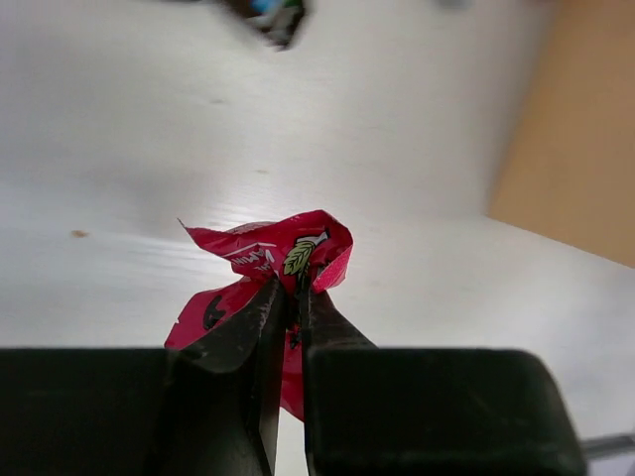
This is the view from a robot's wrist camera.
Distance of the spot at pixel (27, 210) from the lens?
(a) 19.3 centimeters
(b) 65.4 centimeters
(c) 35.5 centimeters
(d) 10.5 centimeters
(a) 19.3 centimeters
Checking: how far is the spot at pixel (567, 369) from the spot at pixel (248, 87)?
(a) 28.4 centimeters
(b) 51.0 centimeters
(b) 51.0 centimeters
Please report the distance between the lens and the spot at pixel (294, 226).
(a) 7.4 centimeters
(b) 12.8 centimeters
(b) 12.8 centimeters
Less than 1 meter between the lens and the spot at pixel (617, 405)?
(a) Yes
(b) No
(a) Yes
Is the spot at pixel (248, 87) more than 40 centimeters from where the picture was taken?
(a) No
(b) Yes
(a) No
